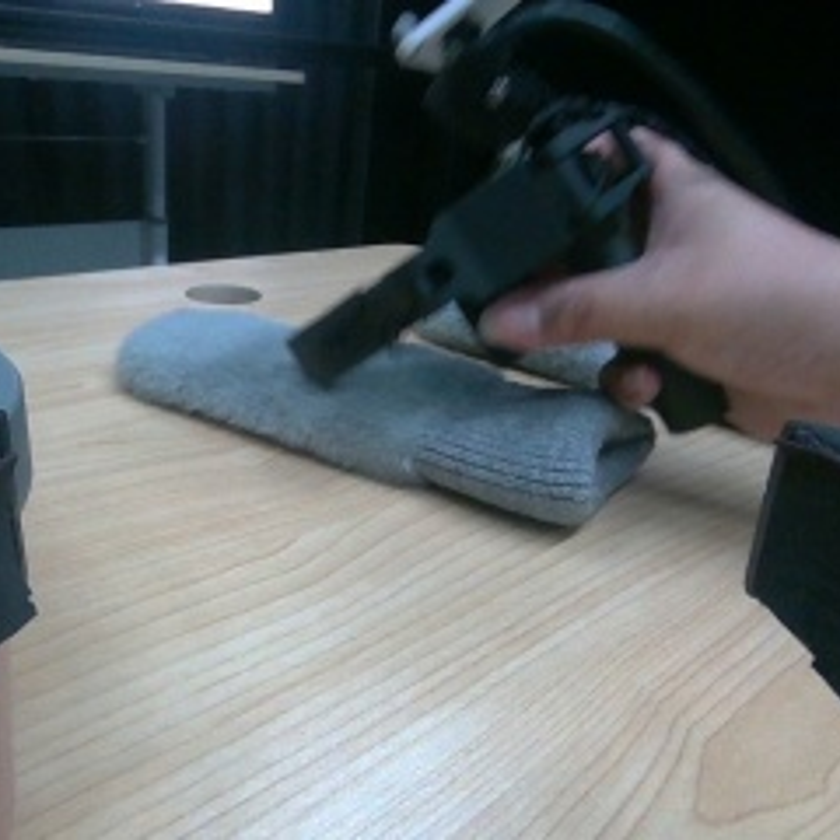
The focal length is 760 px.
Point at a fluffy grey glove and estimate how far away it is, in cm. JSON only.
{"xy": [421, 421], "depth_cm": 27.5}
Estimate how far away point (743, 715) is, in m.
0.185
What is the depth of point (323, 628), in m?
0.204
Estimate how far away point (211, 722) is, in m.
0.171
